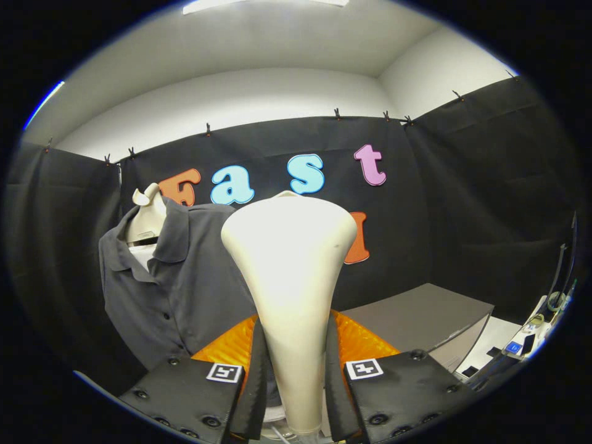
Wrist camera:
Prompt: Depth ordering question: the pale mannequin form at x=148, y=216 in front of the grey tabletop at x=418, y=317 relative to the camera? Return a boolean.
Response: true

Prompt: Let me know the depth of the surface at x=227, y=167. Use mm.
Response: 1011

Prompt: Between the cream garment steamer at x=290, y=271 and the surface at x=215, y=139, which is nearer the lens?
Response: cream garment steamer at x=290, y=271

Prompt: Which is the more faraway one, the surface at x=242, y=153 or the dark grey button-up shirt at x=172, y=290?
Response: surface at x=242, y=153

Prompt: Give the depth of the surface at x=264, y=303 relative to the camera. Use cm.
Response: 11.0

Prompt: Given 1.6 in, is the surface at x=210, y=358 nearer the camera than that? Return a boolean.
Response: false

